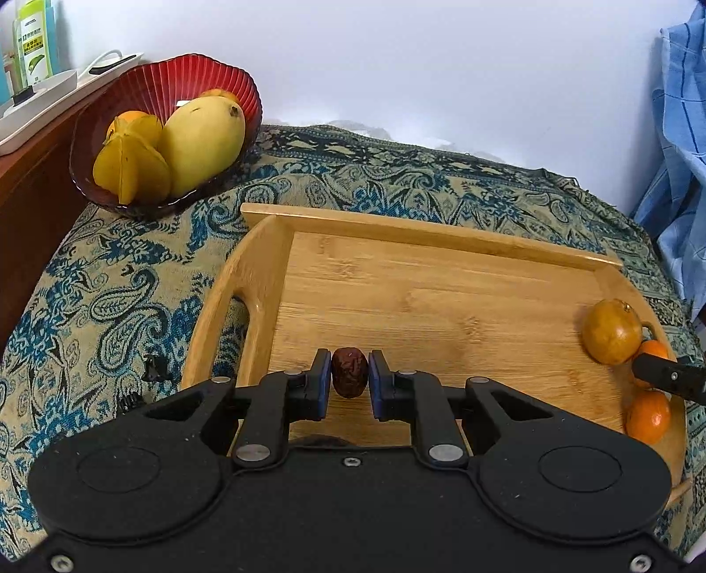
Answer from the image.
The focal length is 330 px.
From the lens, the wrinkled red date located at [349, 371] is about 141 millimetres away.
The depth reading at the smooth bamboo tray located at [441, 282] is 240 millimetres.
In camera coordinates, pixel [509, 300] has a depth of 237 millimetres.
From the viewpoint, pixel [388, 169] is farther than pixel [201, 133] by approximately 99 millimetres.
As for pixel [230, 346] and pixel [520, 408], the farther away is pixel [230, 346].
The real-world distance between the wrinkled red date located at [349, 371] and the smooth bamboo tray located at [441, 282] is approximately 126 millimetres.
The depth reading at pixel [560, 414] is 67 millimetres.
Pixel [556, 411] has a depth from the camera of 70 millimetres.
